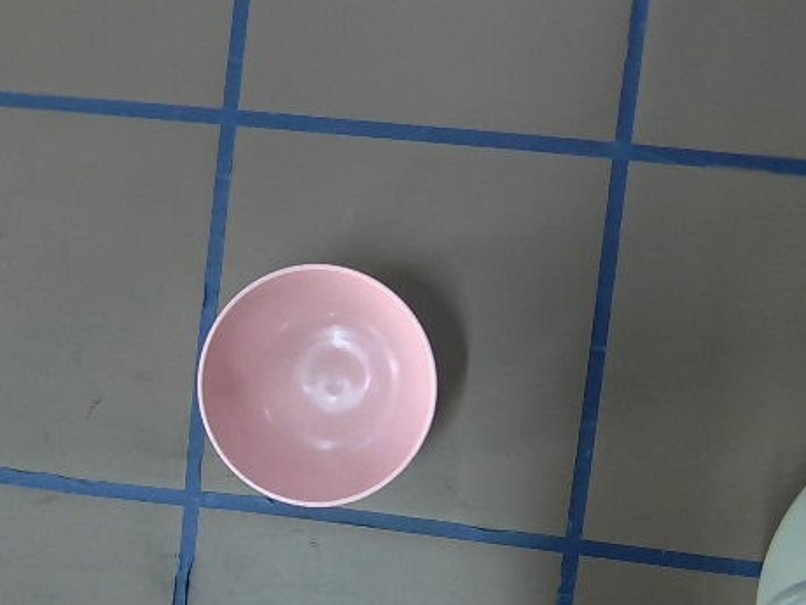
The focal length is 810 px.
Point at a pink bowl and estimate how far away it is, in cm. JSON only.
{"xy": [319, 371], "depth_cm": 49.3}
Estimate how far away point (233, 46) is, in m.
0.49
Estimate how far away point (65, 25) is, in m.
0.51
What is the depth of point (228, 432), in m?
0.46
